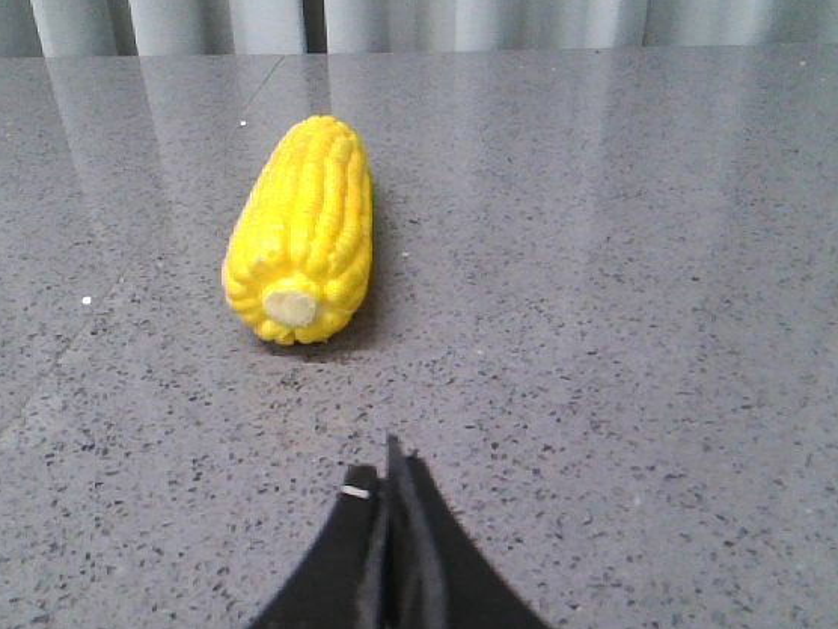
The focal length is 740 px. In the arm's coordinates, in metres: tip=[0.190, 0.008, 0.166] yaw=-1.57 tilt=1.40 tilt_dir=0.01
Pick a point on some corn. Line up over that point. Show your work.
Corn: at (302, 233)
Where the gripper would land: below the image
Error right in the image ≈ -0.029 m
Error up in the image ≈ 0.139 m
Image right, in the arm's axes = (cos(yaw), sin(yaw)) = (cos(-1.57), sin(-1.57)) = (0.001, -1.000)
Image up, in the arm's axes = (-sin(yaw), cos(yaw)) = (1.000, 0.001)
Move = error right × image right + error up × image up = -0.029 × (0.001, -1.000) + 0.139 × (1.000, 0.001) = (0.139, 0.029) m
Goal = tip + move = (0.190, 0.008) + (0.139, 0.029) = (0.329, 0.037) m
Length of the move = √(0.139² + 0.029²) = 0.142 m
Lined up before moving (within 0.02 m)? 0.142 ≥ 0.02, so no
